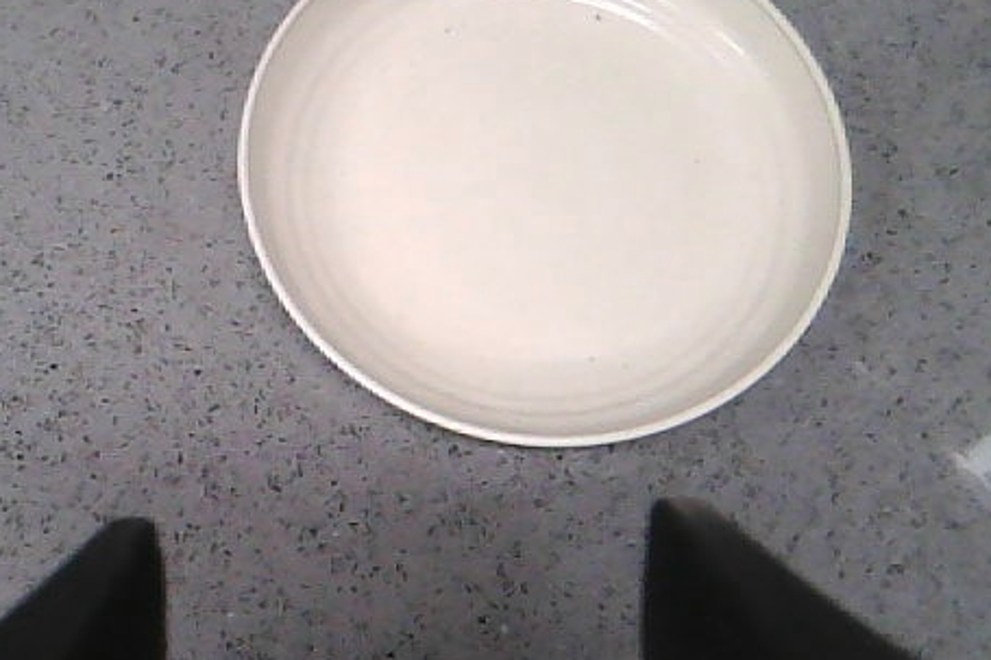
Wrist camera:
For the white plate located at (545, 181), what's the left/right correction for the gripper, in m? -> Right by 0.053m
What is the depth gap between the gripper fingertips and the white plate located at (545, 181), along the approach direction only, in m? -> 0.255m
